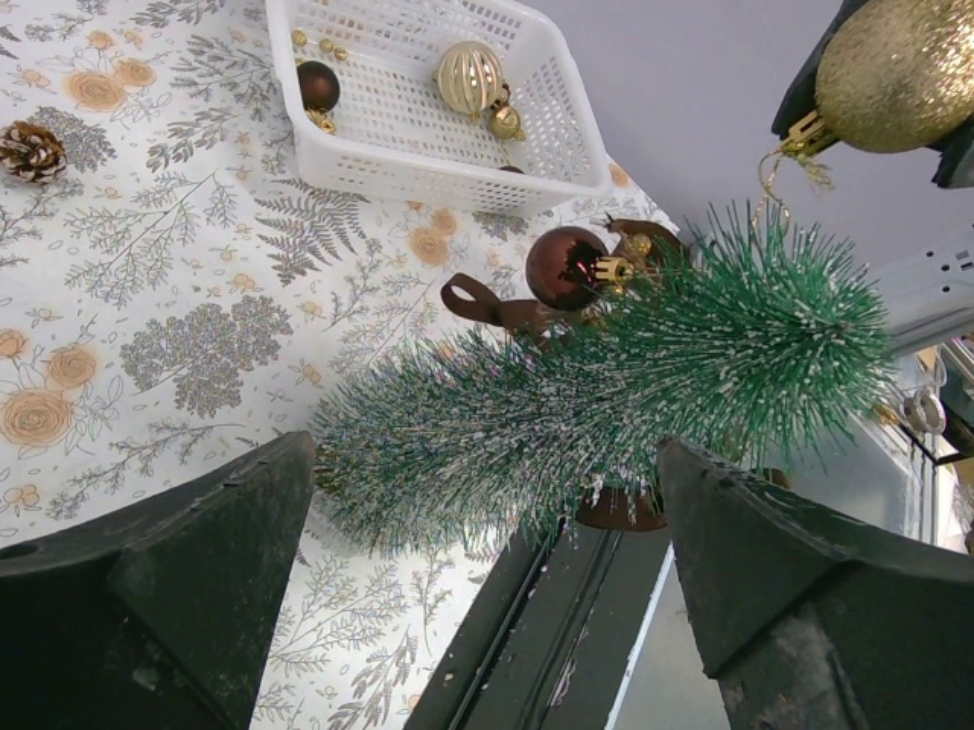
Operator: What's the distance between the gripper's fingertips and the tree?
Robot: 139 millimetres
